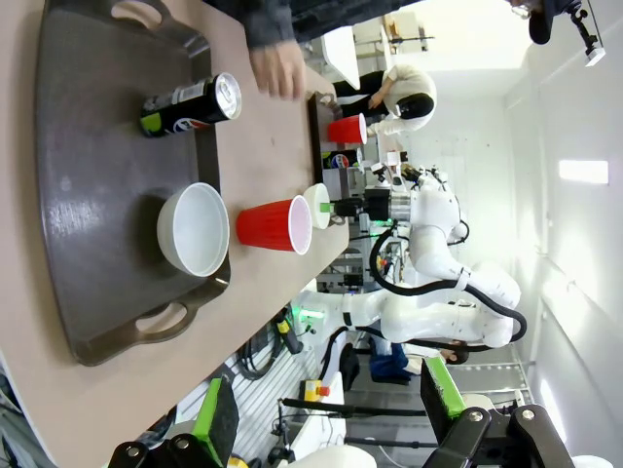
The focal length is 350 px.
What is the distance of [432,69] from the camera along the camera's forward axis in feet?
13.818

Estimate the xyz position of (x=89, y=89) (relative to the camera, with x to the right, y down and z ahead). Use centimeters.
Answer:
(-23.2, -16.5, 30.8)

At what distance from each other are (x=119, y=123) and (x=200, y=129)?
149 mm

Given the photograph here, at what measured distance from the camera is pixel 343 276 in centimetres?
309.6

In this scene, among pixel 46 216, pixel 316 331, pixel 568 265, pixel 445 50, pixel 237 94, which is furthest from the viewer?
pixel 445 50

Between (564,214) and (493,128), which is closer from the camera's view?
(564,214)

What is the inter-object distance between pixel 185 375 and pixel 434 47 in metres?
5.139

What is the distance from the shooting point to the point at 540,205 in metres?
3.581

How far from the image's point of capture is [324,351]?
1.427m

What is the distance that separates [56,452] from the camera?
0.836 ft

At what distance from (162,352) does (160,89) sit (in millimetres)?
353

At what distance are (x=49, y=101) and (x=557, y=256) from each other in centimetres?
414.1

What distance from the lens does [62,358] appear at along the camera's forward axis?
11.26 inches

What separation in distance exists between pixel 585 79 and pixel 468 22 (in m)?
2.287

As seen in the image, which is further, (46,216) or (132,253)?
(132,253)

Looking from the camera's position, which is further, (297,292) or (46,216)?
(297,292)

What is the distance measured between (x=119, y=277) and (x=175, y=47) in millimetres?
329

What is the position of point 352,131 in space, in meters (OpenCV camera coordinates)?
(0.149, -0.337, 1.036)

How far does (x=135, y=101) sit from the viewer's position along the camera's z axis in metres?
0.378

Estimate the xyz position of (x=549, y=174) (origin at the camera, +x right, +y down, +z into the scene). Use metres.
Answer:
(2.763, -0.760, 3.258)

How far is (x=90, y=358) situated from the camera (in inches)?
11.74

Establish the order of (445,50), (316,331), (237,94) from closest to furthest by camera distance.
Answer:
1. (237,94)
2. (316,331)
3. (445,50)

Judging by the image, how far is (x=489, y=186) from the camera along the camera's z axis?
4.886m
